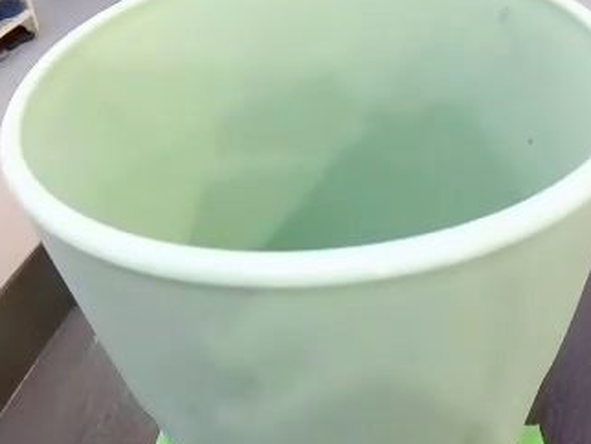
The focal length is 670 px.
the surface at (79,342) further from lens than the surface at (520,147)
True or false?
True.
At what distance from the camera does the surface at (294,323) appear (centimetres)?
I'd say 5.9 cm.
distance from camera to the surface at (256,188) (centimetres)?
It's roughly 12.5 cm from the lens.
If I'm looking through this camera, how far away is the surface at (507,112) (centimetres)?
Looks like 10.2 cm.
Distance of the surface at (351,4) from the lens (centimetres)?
The camera is 11.1 cm from the surface at (351,4).
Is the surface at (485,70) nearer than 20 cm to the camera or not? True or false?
True.
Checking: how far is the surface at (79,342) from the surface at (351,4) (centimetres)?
About 21.0 cm, straight-line.
